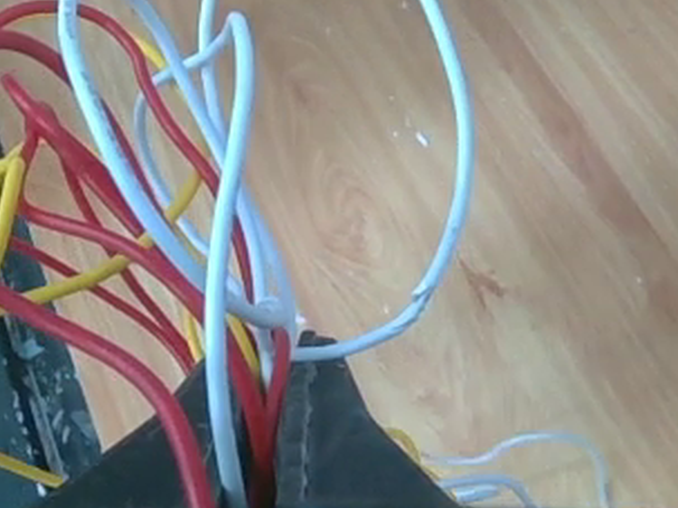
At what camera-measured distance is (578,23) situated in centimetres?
41.9

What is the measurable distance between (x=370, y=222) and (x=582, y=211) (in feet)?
0.31

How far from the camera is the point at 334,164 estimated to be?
1.490 feet

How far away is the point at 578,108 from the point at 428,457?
0.524 feet

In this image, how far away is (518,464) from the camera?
38.4 cm

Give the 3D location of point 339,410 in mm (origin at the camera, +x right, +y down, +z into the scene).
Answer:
(0, 18, 110)

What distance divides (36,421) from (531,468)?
0.26m

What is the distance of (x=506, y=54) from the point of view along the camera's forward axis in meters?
0.43

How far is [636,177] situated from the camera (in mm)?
392

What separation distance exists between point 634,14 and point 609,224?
0.09m

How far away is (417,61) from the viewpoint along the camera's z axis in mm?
449

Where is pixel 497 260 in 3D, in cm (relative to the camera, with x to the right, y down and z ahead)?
(6.7, 0.3, 40.8)

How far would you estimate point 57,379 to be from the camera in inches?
19.75

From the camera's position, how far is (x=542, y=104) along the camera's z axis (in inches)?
16.40

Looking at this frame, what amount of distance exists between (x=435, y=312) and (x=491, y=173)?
2.56 inches

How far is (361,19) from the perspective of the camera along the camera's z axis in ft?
1.53

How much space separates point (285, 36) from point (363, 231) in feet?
0.38

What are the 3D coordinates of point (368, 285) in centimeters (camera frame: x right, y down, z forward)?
(1.3, 1.4, 43.1)

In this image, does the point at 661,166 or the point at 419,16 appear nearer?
the point at 661,166
